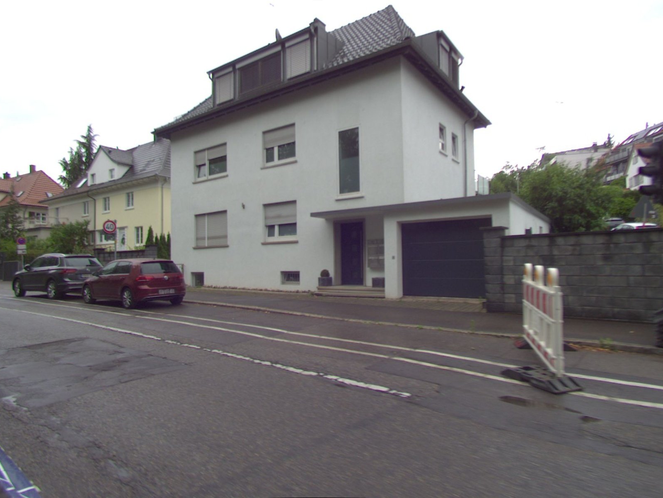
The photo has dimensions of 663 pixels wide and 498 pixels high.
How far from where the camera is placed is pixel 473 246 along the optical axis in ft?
37.1

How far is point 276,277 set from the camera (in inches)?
633

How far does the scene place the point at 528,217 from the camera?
40.2 feet

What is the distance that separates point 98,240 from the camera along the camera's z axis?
35836 millimetres

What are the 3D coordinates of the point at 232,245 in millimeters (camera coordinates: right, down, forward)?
(-4253, -150, 17591)

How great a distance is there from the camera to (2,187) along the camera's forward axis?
49.5 meters

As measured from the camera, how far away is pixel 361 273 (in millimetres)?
13986

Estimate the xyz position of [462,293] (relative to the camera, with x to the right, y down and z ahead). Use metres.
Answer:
(3.61, 1.20, 11.48)

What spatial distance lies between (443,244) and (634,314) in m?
4.88

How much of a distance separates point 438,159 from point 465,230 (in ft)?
16.6

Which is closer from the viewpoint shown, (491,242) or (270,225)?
(491,242)

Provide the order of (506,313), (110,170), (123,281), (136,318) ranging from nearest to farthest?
(506,313) < (136,318) < (123,281) < (110,170)

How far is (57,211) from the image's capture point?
40654 mm

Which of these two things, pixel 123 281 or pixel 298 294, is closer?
pixel 123 281

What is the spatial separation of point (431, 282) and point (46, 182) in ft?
176

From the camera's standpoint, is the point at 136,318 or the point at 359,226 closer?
the point at 136,318

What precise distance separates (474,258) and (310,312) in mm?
4637

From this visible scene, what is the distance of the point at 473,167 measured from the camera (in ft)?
63.8

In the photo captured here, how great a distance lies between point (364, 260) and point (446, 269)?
3239 mm

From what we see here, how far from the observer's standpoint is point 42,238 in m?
37.0

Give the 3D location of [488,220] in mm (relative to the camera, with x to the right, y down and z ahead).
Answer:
(4176, -744, 11134)

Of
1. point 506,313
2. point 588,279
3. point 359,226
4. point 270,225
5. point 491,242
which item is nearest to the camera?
point 588,279

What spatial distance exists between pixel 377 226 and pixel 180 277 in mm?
6458
